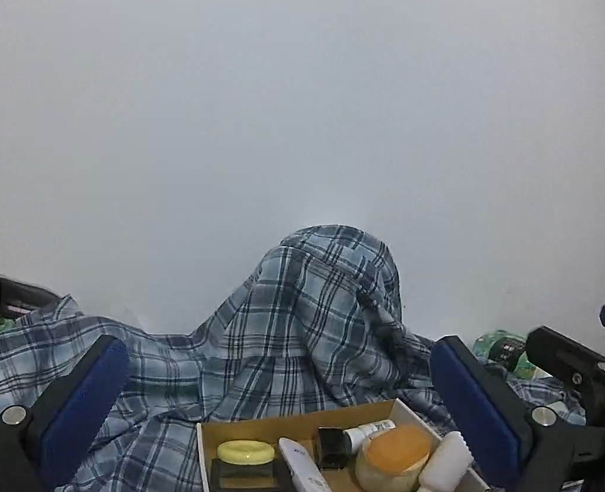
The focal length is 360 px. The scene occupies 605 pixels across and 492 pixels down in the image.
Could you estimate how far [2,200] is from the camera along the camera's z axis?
42.8 centimetres

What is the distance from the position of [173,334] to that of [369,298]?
0.306 m

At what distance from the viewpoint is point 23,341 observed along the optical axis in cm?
30.6

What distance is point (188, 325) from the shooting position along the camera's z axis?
1.726ft

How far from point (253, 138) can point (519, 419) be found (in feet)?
1.598

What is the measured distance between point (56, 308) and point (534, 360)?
50.8 cm

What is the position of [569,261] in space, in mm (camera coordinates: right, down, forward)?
(625, 43, 678)

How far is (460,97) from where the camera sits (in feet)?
1.799

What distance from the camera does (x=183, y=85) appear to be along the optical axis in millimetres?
461

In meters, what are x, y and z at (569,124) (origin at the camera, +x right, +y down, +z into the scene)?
(0.601, -0.259, 0.612)

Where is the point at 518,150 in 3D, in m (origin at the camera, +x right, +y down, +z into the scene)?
(0.419, -0.178, 0.592)

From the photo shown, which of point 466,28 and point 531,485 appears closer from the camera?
point 531,485

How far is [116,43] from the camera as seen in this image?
426mm

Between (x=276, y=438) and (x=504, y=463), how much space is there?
0.348 meters

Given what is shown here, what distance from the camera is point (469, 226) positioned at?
596 millimetres

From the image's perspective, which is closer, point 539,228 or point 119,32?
point 119,32

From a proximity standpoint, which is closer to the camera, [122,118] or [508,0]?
[122,118]

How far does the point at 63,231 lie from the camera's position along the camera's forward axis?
1.513ft

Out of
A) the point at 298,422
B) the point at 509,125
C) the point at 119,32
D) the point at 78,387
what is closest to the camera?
the point at 78,387

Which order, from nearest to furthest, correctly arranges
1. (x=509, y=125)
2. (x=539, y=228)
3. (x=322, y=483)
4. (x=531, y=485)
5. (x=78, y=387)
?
(x=531, y=485), (x=78, y=387), (x=322, y=483), (x=509, y=125), (x=539, y=228)

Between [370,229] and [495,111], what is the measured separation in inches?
13.16

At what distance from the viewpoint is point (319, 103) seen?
0.506 metres

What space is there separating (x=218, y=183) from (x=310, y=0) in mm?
321
